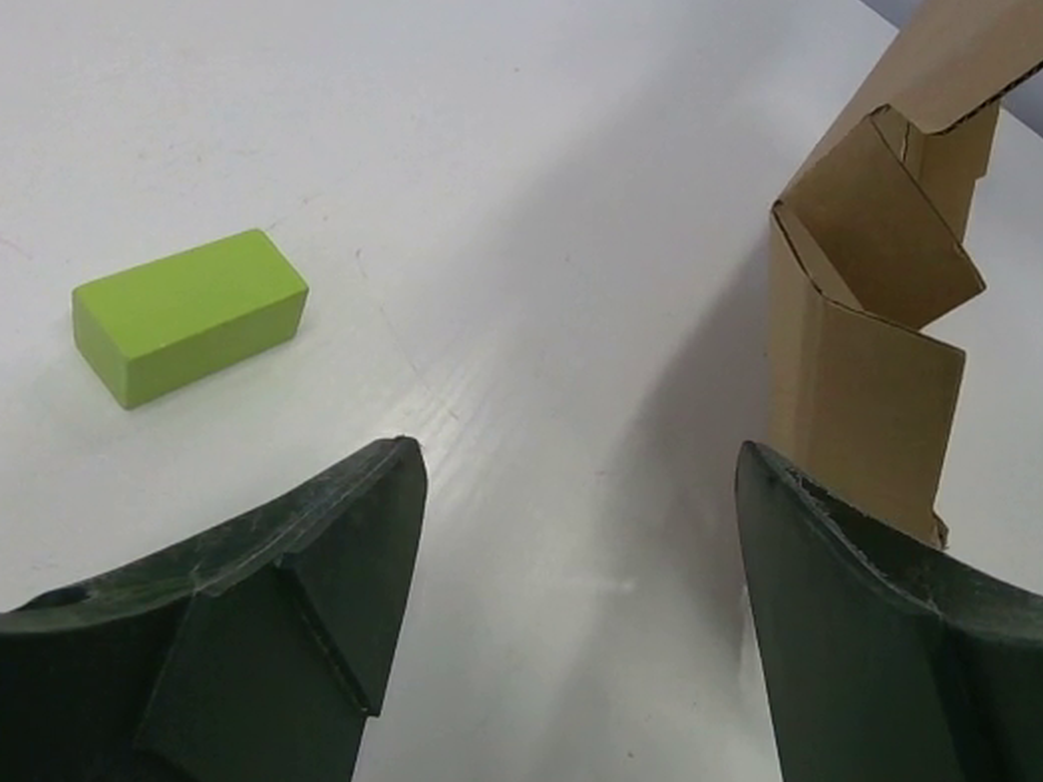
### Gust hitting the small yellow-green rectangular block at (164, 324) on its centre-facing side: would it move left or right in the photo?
left

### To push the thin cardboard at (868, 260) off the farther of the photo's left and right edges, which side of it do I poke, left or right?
right

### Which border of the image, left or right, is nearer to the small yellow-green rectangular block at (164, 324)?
left

